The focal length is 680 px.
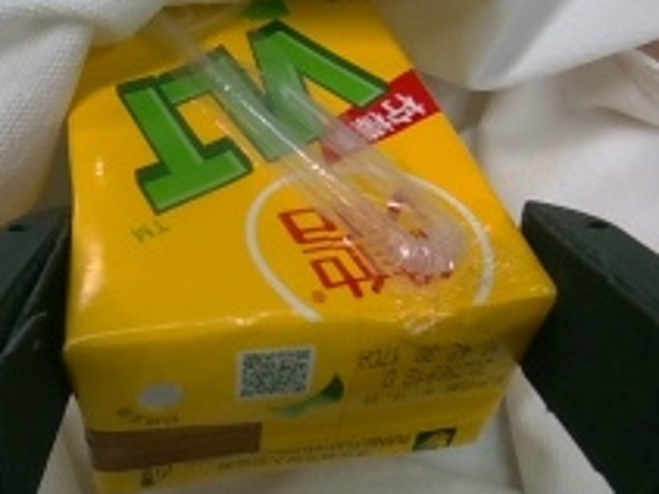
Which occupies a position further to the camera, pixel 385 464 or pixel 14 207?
pixel 385 464

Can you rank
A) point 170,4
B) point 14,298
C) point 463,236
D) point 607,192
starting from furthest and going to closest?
point 607,192, point 170,4, point 463,236, point 14,298

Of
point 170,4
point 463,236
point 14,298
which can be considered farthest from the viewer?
point 170,4

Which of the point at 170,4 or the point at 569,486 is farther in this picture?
the point at 569,486

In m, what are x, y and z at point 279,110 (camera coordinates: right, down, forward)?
(-0.007, -0.020, 0.098)

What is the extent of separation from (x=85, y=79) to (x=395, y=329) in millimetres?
60

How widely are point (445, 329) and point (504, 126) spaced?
0.109m

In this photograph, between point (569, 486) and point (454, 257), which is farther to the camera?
point (569, 486)

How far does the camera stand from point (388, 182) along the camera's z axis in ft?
0.301

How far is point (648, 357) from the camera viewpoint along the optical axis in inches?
2.87

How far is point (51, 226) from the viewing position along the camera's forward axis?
80 millimetres

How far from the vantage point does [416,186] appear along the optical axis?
9.2cm

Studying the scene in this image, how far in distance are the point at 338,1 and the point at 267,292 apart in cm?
7.2

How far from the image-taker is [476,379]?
0.091 meters

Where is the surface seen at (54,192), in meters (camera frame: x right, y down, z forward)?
(-0.041, -0.008, 0.097)

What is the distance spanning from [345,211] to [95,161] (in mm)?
33

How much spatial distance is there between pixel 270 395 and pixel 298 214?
0.022 metres

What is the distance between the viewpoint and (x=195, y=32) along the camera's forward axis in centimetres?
11.0

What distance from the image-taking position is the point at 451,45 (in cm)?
14.4

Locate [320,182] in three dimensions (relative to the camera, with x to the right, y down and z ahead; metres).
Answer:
(-0.001, -0.008, 0.090)

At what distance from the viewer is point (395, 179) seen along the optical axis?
9.2 centimetres

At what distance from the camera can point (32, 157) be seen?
0.104 metres

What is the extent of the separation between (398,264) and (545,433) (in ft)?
0.252
